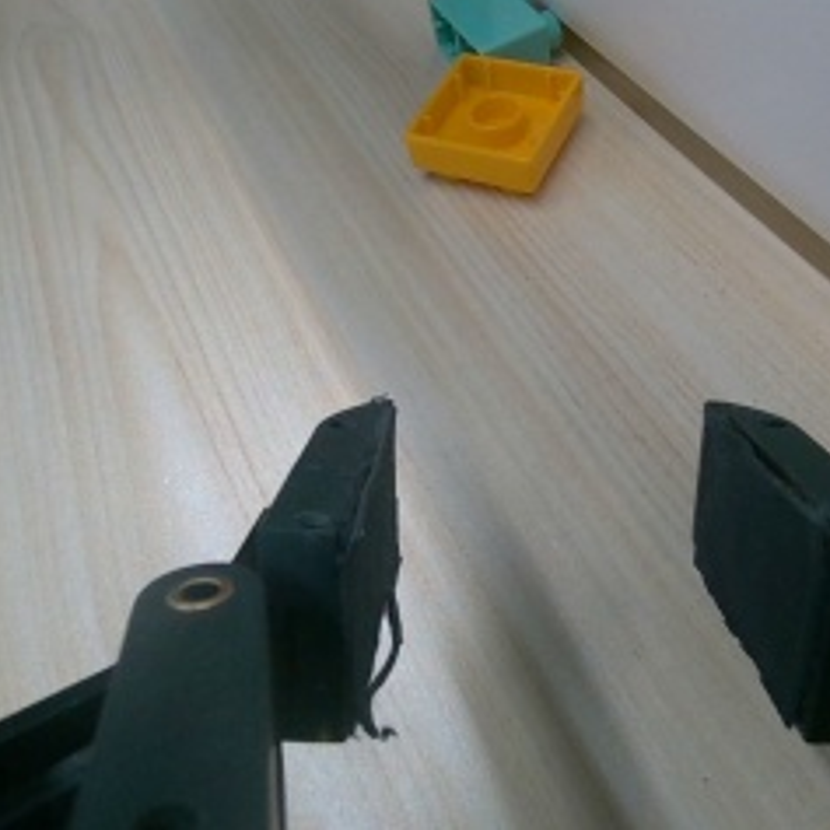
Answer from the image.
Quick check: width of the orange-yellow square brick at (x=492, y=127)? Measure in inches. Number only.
1.3
